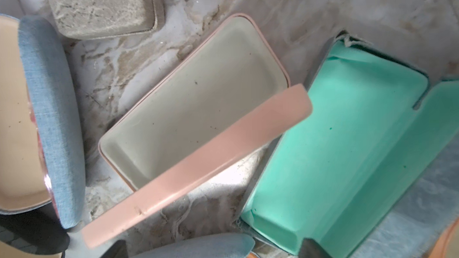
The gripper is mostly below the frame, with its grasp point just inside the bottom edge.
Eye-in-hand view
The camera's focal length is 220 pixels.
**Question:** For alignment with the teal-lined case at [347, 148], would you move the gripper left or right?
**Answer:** Right

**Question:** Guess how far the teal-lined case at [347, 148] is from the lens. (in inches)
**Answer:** Approximately 6.7 inches

